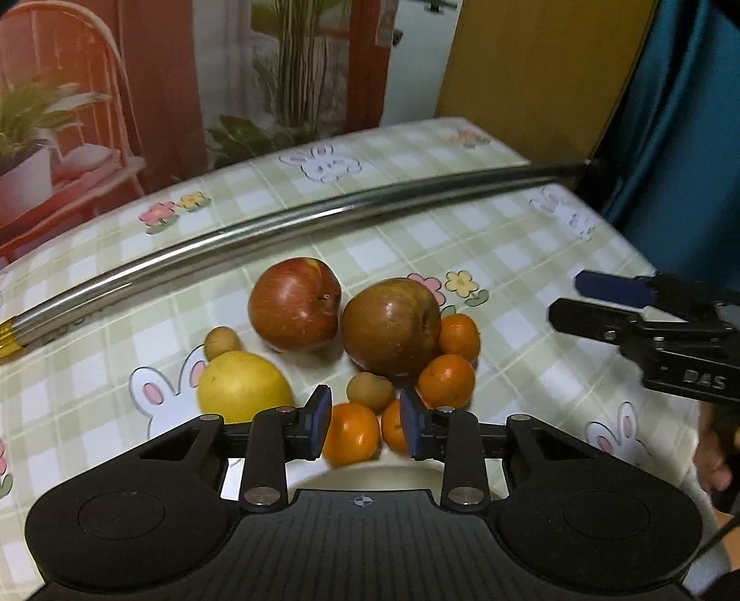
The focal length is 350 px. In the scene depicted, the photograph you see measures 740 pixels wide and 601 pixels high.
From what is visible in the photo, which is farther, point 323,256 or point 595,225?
point 595,225

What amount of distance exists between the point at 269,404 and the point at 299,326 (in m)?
0.052

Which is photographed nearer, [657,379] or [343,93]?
[657,379]

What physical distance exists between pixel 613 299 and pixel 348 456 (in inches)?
7.46

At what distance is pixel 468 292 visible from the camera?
0.288 m

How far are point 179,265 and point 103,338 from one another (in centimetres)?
8.8

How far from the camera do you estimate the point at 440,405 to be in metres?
0.200

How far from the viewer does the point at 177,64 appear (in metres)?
0.356

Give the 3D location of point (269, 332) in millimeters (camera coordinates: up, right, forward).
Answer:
(-13, -57, 197)

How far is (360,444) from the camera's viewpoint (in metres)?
0.178

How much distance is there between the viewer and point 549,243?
1.145ft

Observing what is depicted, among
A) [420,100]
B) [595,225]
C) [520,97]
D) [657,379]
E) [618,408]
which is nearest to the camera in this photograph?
[657,379]

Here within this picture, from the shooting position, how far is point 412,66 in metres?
0.832

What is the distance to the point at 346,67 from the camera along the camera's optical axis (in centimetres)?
53.2

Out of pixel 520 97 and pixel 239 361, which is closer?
pixel 239 361

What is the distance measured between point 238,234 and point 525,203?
338 millimetres

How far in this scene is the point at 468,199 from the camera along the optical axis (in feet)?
1.220

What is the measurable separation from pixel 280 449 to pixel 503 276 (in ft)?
0.919

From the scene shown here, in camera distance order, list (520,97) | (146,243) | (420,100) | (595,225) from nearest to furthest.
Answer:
(146,243) < (595,225) < (520,97) < (420,100)

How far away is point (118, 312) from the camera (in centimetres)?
22.8

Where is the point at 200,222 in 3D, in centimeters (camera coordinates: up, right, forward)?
(8.5, -16.3, 30.1)

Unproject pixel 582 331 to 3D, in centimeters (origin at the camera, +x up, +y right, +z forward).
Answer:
(-1.1, 10.9, 15.1)

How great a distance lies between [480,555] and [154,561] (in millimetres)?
52
